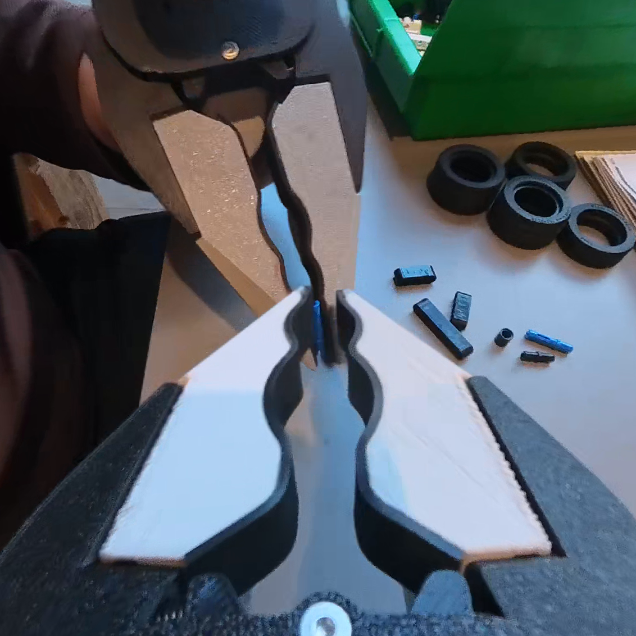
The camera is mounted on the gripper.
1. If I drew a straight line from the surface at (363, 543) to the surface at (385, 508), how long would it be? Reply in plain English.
The actual distance between the surface at (363, 543) and the surface at (385, 508) is close to 1.3 centimeters.
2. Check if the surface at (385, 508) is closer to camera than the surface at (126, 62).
Yes.
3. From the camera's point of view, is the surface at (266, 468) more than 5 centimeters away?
Yes.
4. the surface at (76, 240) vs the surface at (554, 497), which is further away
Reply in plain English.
Of the two, the surface at (76, 240) and the surface at (554, 497), the farther is the surface at (76, 240).
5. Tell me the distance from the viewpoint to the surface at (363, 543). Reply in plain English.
The estimated depth of the surface at (363, 543) from the camera is 7.7 centimeters.
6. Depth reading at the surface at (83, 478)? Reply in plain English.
The distance from the camera to the surface at (83, 478) is 7.4 centimeters.
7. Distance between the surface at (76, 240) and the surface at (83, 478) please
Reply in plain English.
Measured in 3D, the distance from the surface at (76, 240) to the surface at (83, 478) is 36.3 centimeters.
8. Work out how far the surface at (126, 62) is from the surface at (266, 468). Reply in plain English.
The real-world distance between the surface at (126, 62) and the surface at (266, 468) is approximately 14.2 centimeters.
